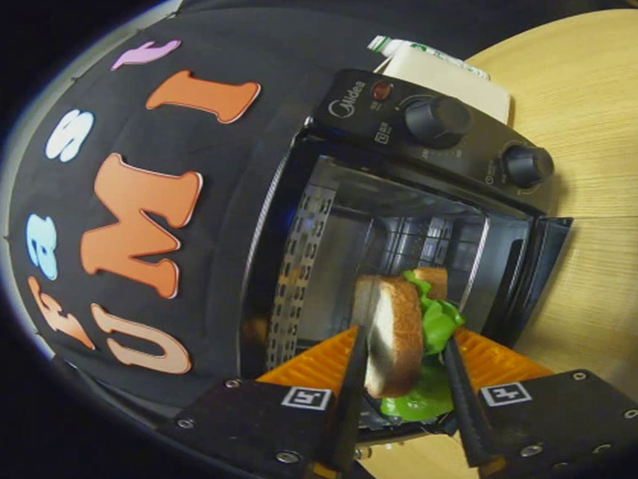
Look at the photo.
Estimate the distance between the camera and the wooden table seen at (599, 86). (Unit: inches) Leave out the unit.
Answer: 4.3
The wooden table seen at (599, 86) and the beige box seen at (444, 77): distance in inches? Leave out the unit.
Answer: 6.2
dist the point at (584, 169) to the point at (234, 85) in inches? Leave out the unit.
Answer: 30.0
Is the beige box seen at (444, 77) located more distant from the camera compared to the point at (234, 85)?
Answer: nope
Is it the case that the point at (584, 169) is closer to the camera than the point at (185, 252)?
Answer: yep
how far away is the point at (367, 147) from the point at (563, 341)
(Unit: inches) Leave out the unit.
Answer: 7.3
